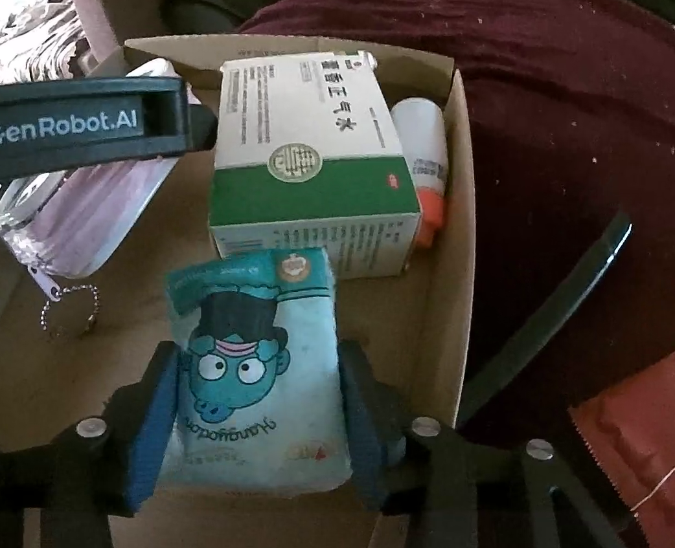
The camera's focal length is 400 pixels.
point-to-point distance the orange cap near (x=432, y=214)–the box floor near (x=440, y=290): 29 mm
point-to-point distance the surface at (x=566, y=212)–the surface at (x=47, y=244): 226 mm
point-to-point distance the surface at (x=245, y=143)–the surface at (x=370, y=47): 95 mm
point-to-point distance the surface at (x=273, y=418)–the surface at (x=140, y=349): 74 mm
